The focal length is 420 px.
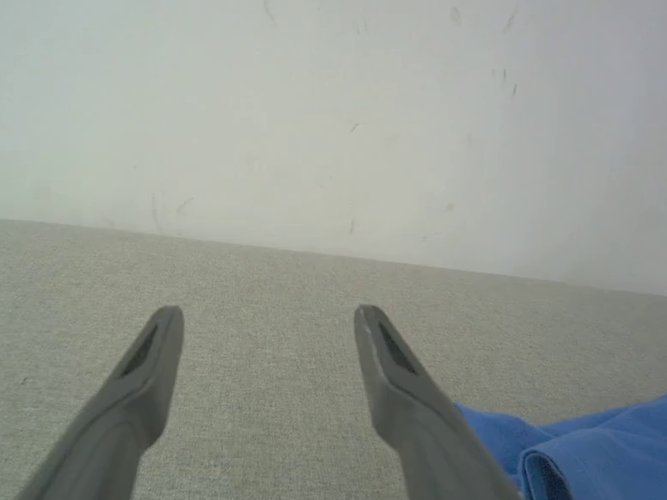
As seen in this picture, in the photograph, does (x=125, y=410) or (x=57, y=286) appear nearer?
(x=125, y=410)

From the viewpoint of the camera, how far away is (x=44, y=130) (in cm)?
47.1

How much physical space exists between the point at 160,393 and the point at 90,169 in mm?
526

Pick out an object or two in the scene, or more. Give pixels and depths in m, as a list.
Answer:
- garment [665, 465]: 0.234 m

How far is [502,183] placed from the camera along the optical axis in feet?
1.949

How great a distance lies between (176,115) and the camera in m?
0.485

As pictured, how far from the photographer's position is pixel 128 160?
0.504 meters

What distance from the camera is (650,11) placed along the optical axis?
49.9 cm

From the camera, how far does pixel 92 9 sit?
1.355 ft

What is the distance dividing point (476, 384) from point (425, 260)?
359mm

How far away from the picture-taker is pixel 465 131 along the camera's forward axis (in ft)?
1.793

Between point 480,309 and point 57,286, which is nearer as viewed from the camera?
point 57,286

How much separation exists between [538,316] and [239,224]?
371mm

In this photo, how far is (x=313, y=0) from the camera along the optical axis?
1.448 feet

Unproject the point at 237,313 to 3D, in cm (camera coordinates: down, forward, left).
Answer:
(4.9, 31.9, 7.4)

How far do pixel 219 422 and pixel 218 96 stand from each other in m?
0.381

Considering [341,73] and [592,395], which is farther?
[341,73]

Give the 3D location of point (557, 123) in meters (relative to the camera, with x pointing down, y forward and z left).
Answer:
(-0.159, 0.559, -0.278)
